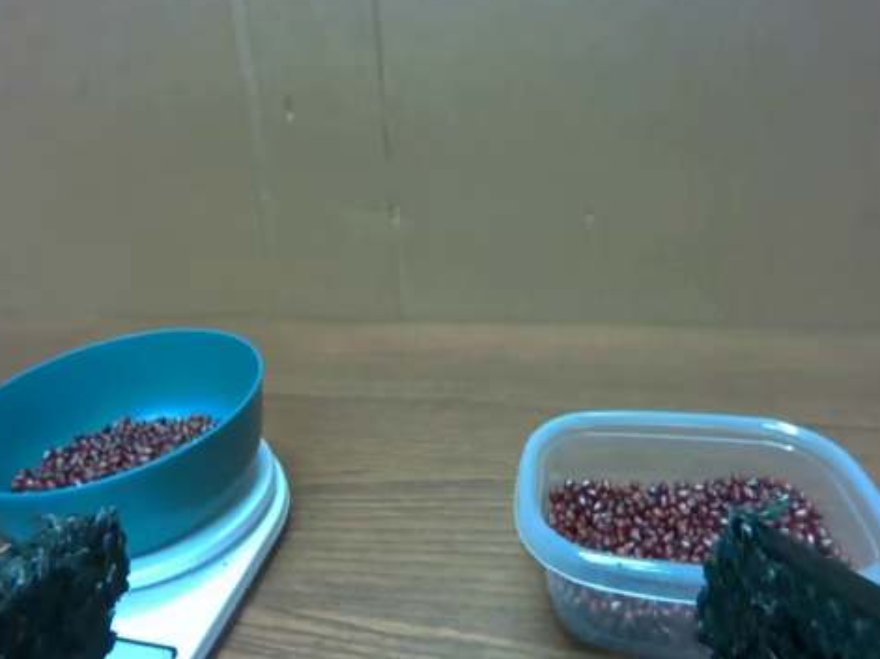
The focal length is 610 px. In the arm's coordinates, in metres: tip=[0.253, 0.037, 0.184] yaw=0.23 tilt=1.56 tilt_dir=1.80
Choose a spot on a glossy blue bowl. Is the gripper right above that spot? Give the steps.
Glossy blue bowl: pixel (174, 372)
Spot straight below the gripper: below the picture
Gap right in the picture ≈ -0.182 m
Gap up in the picture ≈ 0.289 m
Picture right, in the arm's axes = (cos(yaw), sin(yaw)) = (cos(0.23), sin(0.23)) = (0.974, 0.228)
Picture up, in the arm's axes = (-sin(yaw), cos(yaw)) = (-0.228, 0.974)
Move = gap right × picture right + gap up × picture up = -0.182 × (0.974, 0.228) + 0.289 × (-0.228, 0.974) = (-0.243, 0.240) m
New position = tip + move = (0.253, 0.037) + (-0.243, 0.240) = (0.010, 0.277) m
Length of the move = √((-0.243)² + 0.240²) = 0.342 m
Lined up (within 0.02 m)? 0.342 ≥ 0.02, so no
